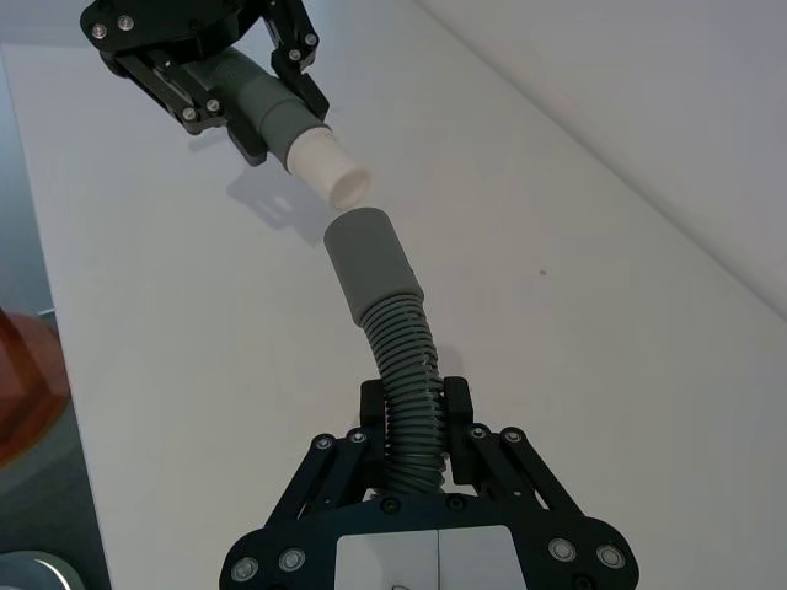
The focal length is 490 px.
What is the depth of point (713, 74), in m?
0.372
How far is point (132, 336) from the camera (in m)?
0.307
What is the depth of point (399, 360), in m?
0.157
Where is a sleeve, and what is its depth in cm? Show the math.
Position in the image: (330, 167)
Edge pixels: (296, 138), (358, 200)
Size in the image = sqrt((358 - 296)^2 + (200 - 138)^2) = 88 px
Physical size: about 3.5 cm
Distance from the camera = focal length * physical size / size in the image = 490 * 3.5 / 88 = 19.5 cm
